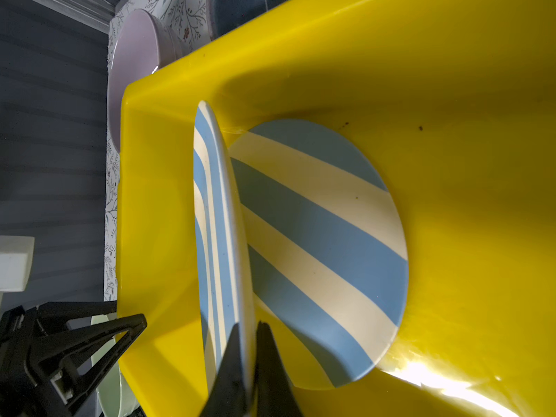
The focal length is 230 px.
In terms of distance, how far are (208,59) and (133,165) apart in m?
0.128

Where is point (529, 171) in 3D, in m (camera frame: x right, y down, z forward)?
(0.114, -0.016, 0.120)

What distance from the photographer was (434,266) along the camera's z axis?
0.467 ft

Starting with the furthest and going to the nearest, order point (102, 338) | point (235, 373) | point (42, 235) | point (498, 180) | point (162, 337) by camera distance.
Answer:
point (42, 235)
point (162, 337)
point (102, 338)
point (498, 180)
point (235, 373)

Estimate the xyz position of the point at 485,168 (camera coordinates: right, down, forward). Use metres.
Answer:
(0.103, -0.019, 0.128)

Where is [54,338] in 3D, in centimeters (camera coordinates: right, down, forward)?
(-17.3, 9.5, 16.5)

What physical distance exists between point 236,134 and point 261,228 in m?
0.095

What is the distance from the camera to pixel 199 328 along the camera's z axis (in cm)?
25.7

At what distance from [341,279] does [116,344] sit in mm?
202

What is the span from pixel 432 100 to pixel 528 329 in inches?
4.44

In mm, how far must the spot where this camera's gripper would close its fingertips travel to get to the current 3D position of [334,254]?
90

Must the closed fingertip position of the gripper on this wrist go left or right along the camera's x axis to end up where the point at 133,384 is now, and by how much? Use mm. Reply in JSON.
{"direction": "left", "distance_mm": 111}

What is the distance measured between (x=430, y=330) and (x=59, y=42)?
74.1 centimetres

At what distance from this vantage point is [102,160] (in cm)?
53.9

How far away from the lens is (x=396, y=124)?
0.150 metres

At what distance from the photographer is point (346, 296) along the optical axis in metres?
0.163

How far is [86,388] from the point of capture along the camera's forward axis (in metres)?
0.178

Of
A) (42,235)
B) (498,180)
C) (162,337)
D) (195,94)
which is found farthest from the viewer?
(42,235)

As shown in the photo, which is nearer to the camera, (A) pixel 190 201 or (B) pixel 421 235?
(B) pixel 421 235

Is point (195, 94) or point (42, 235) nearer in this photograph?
point (195, 94)

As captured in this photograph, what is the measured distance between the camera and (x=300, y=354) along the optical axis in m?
0.189

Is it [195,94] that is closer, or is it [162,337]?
[195,94]

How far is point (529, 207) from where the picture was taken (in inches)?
4.75

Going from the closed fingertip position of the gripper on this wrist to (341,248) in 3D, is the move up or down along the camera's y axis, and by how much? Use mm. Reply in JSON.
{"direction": "up", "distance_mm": 23}

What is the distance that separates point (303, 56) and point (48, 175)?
629 millimetres

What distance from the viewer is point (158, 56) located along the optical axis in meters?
0.208

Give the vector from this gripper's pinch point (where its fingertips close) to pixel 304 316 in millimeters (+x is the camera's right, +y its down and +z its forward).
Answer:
(31, 29, 90)
